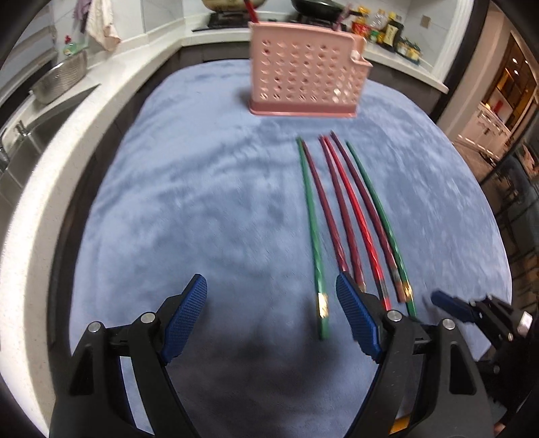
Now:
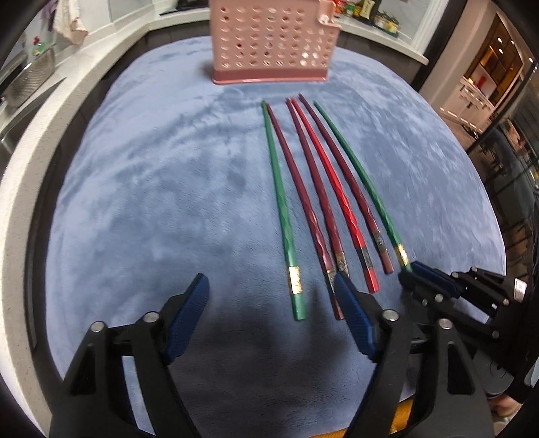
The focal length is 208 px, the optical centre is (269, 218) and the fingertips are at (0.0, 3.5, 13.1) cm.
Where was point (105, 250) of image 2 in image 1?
[147, 266]
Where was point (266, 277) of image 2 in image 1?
[299, 302]
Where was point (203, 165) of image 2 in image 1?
[245, 197]
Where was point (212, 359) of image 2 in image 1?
[244, 371]
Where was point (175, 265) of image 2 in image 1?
[217, 286]
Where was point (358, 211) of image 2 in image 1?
[379, 246]
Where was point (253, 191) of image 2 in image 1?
[290, 225]
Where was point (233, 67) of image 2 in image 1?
[270, 99]
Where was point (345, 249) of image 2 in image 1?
[366, 280]
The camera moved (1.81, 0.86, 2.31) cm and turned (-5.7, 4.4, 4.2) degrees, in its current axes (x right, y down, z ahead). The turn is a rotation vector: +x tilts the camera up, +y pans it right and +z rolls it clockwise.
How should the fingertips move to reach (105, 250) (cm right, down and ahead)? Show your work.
In image 1: (147, 266)
Lens distortion: too large to triangulate
Depth by eye ≈ 13.2 cm
Right of the camera ≈ -13.8 cm
Down from the camera ≈ 2.6 cm
Offset = (right, down, depth) - fingertips = (-13.8, 2.6, 13.2) - (0.0, 3.5, 13.1) = (-13.8, -0.9, 0.1) cm
Is that point where the fingertips would close? no
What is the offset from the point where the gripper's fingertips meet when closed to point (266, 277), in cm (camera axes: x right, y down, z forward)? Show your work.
In image 1: (299, 302)
Lens distortion: too large to triangulate
Depth by eye ≈ 14.5 cm
Right of the camera ≈ -0.2 cm
Down from the camera ≈ 4.3 cm
Offset = (right, down, depth) - fingertips = (-0.2, 4.3, 14.5) - (0.0, 3.5, 13.1) = (-0.2, 0.8, 1.4) cm
Is that point where the fingertips would close? maybe
